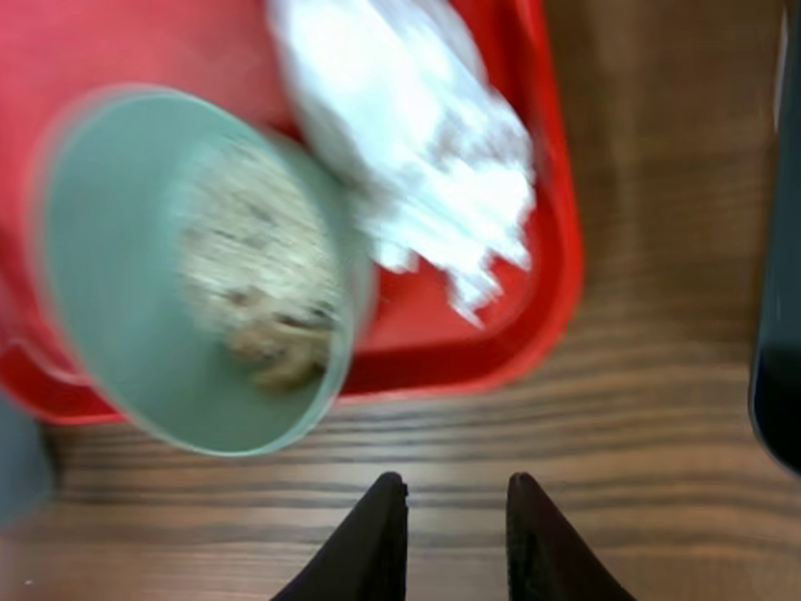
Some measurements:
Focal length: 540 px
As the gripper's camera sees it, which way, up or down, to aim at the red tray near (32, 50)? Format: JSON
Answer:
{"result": "up"}
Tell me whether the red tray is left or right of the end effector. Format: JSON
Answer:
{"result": "left"}
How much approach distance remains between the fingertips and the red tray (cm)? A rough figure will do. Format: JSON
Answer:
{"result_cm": 17}
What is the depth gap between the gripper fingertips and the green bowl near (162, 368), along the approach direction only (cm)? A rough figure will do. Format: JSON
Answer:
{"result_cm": 10}
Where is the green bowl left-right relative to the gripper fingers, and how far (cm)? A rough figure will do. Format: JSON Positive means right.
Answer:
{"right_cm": -11}
